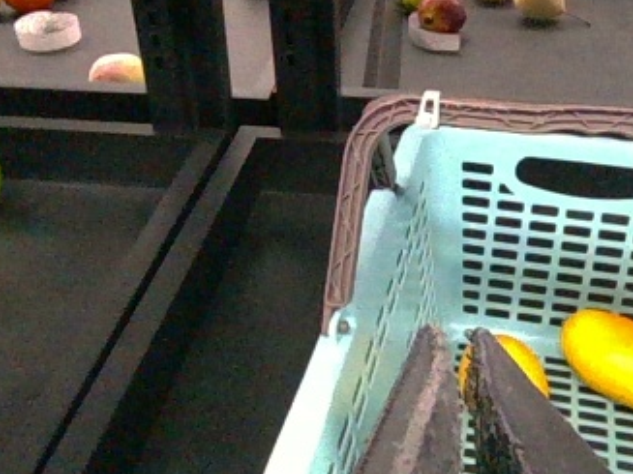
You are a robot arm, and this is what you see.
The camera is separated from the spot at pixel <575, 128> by 14.5 inches.
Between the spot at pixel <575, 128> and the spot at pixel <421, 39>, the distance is 35.1 inches.
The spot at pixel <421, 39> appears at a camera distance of 48.0 inches.
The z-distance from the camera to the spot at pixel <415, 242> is 22.2 inches.
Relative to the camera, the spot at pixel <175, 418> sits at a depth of 24.4 inches.
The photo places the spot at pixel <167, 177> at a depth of 35.2 inches.
